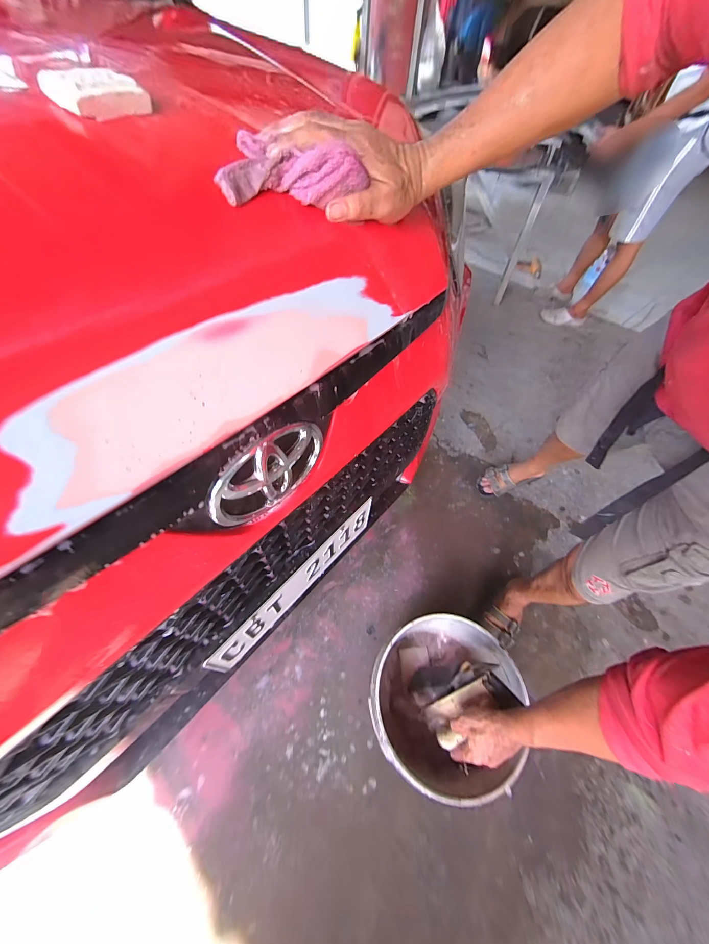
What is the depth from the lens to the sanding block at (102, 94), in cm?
28.2
